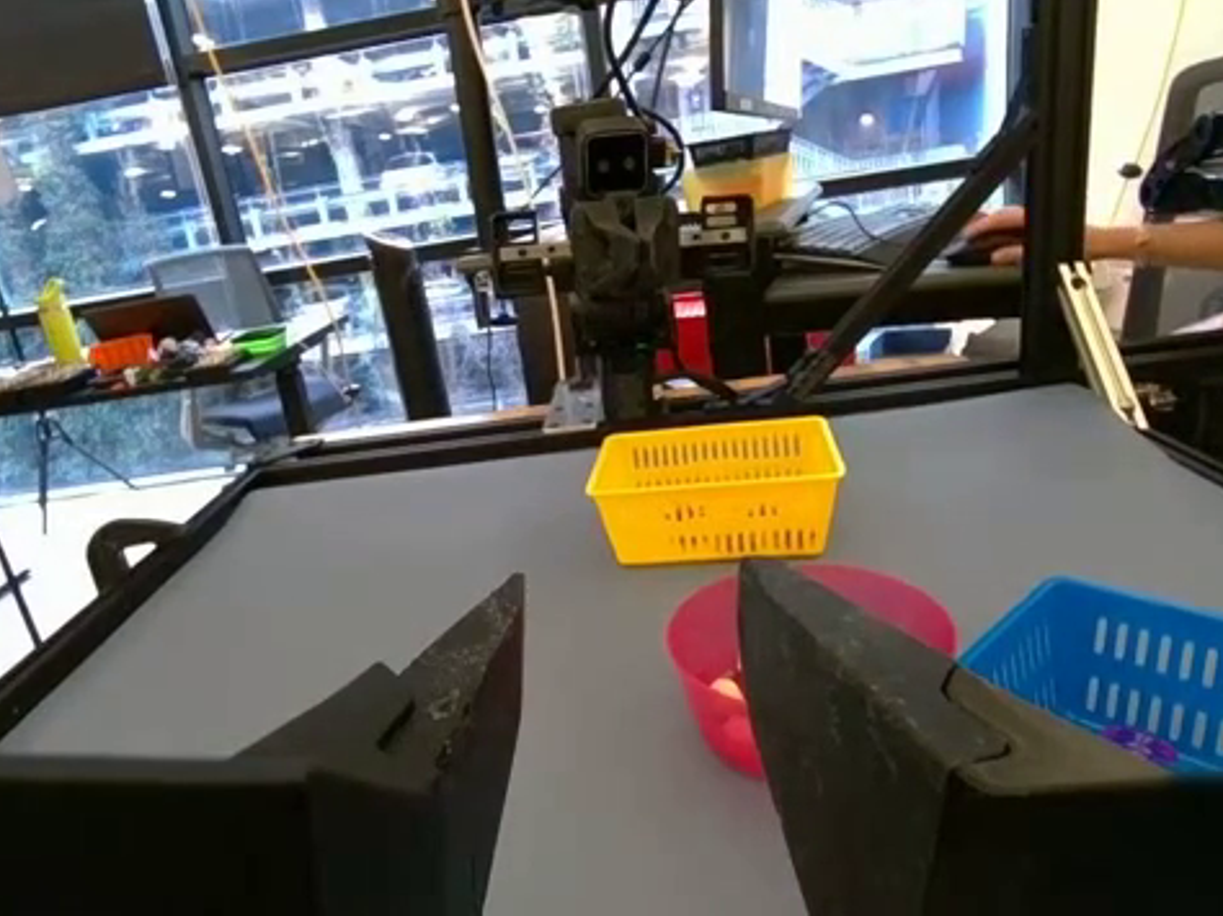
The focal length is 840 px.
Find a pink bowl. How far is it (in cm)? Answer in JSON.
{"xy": [703, 630], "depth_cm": 40.4}
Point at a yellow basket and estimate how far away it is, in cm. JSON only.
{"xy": [708, 491], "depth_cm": 50.4}
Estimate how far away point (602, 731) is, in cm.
39.3
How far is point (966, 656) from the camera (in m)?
0.319
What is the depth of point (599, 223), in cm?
56.8
